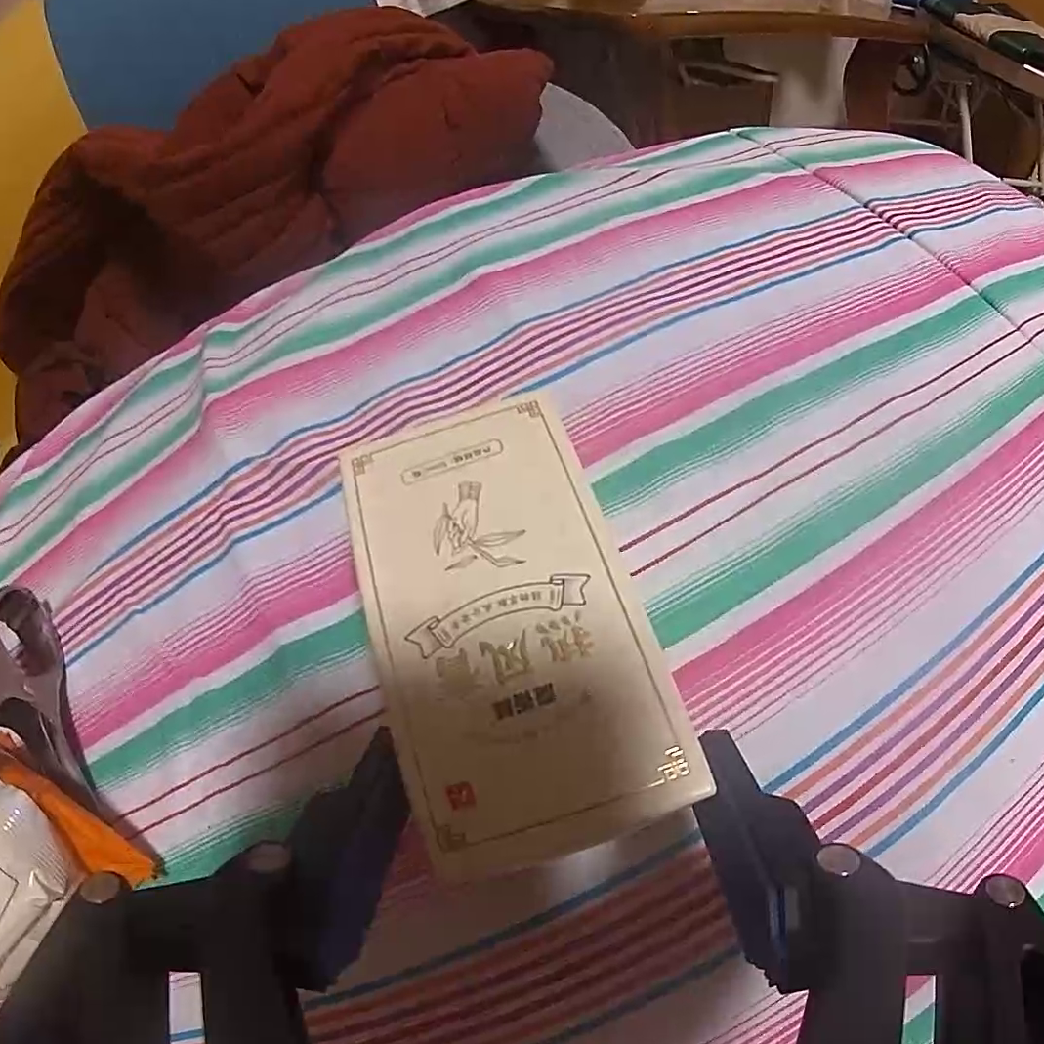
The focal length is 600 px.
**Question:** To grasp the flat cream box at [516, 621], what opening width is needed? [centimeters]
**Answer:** 5.1 cm

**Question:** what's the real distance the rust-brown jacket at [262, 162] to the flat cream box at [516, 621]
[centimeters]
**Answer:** 30.1 cm

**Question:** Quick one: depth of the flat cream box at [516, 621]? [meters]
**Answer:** 0.110 m

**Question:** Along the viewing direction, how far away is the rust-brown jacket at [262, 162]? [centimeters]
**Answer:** 23.5 cm

